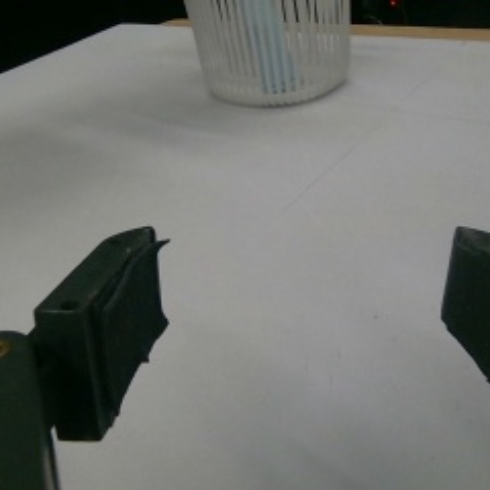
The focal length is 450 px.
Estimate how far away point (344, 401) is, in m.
0.152
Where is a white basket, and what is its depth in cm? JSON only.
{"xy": [272, 43], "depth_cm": 30.7}
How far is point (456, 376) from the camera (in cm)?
15.2
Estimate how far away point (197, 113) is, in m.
0.359
